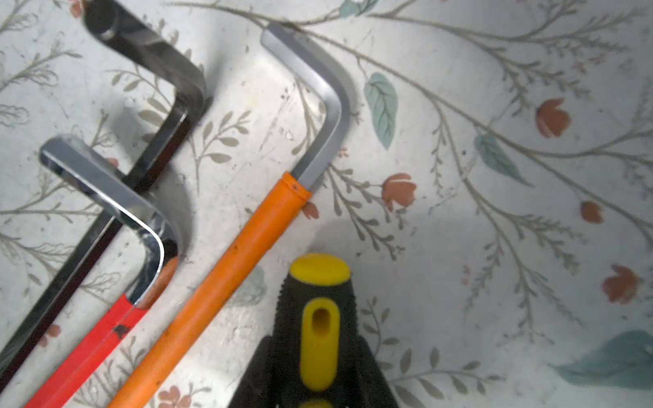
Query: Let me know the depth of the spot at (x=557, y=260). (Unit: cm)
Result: Roughly 9.4 cm from the viewpoint.
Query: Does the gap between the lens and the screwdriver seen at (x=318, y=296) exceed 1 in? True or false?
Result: True
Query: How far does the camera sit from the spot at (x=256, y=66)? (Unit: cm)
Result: The depth is 9.2 cm.
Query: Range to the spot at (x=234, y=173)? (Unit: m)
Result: Roughly 0.095 m.
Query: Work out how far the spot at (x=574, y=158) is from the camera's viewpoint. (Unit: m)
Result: Estimated at 0.092 m.
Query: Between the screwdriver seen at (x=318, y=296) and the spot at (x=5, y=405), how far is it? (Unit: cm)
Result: I get 13.9 cm.
